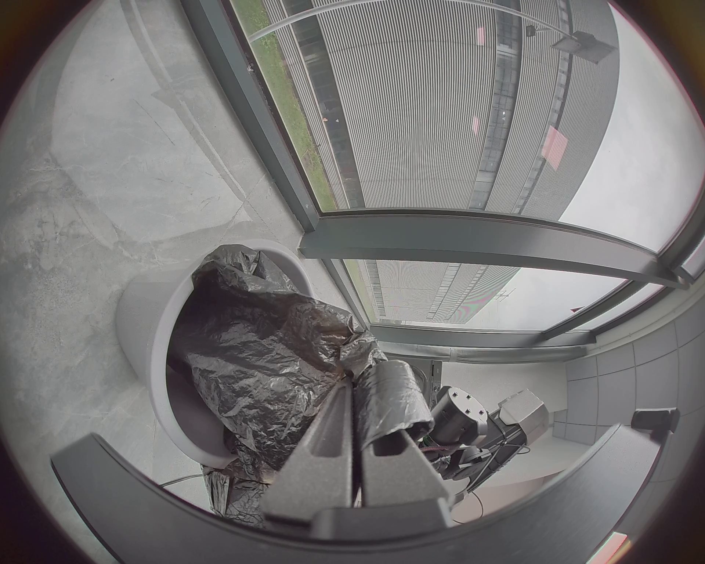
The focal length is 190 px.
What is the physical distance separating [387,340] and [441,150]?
5.985ft

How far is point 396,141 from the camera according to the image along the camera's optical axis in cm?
40.2

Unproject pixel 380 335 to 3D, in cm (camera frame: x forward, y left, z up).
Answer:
(197.4, -30.0, -54.7)

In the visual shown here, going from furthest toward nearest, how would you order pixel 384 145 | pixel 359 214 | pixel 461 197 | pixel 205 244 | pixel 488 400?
1. pixel 488 400
2. pixel 359 214
3. pixel 461 197
4. pixel 384 145
5. pixel 205 244

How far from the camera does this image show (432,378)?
1.744 meters

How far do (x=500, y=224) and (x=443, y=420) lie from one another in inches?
25.00

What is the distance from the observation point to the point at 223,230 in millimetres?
346

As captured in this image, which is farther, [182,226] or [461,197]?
[461,197]

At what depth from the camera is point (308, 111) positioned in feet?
1.176

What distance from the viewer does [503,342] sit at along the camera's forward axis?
5.418ft

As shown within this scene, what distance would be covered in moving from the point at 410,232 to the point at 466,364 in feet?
6.699

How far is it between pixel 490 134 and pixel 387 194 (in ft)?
1.101

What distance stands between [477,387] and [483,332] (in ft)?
2.115

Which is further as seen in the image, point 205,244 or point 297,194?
point 297,194

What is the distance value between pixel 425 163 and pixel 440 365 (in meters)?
1.996

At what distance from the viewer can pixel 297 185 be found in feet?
1.722

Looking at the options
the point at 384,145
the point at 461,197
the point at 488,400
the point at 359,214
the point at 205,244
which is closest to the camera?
the point at 205,244

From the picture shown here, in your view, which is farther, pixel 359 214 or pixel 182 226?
pixel 359 214

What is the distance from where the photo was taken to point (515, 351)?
1684mm

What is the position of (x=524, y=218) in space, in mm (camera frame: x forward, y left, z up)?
(505, -602, 230)

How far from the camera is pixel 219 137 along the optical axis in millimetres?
282

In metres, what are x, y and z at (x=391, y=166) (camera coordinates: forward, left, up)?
(0.470, -0.106, 0.324)

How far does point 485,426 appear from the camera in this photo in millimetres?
141
